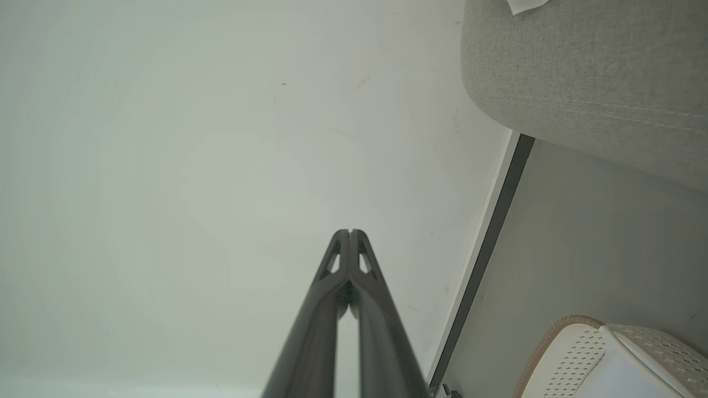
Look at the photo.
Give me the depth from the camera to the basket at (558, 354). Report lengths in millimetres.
Approximately 390 millimetres.
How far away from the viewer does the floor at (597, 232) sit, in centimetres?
That's 48.7 centimetres.
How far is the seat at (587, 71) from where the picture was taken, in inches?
Roughly 6.7 inches from the viewpoint.
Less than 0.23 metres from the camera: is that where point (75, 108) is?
no
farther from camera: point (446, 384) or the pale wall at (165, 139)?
Probably point (446, 384).
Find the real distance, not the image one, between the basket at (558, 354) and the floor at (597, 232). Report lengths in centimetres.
They're about 25.3 centimetres apart.
